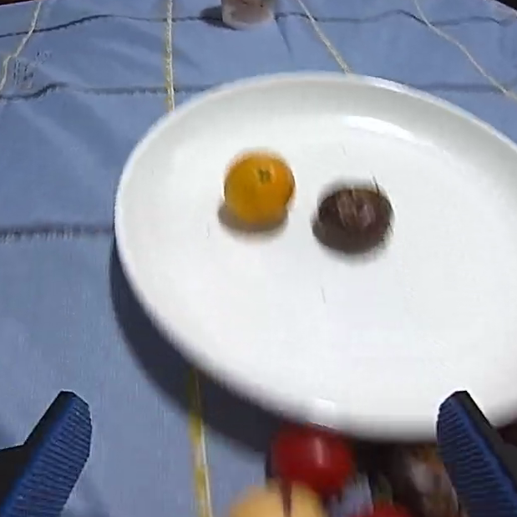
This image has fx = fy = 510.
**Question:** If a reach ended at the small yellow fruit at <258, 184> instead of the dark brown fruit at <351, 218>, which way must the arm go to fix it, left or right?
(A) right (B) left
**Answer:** A

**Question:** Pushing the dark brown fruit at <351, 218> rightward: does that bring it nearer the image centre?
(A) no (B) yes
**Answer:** A

